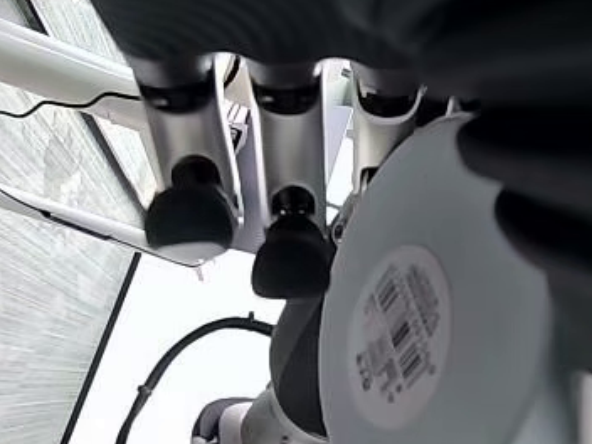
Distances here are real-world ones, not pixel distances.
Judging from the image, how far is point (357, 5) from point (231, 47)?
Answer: 3.1 centimetres
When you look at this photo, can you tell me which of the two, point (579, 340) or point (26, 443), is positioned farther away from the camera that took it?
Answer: Point (26, 443)
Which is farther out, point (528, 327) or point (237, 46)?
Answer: Point (237, 46)
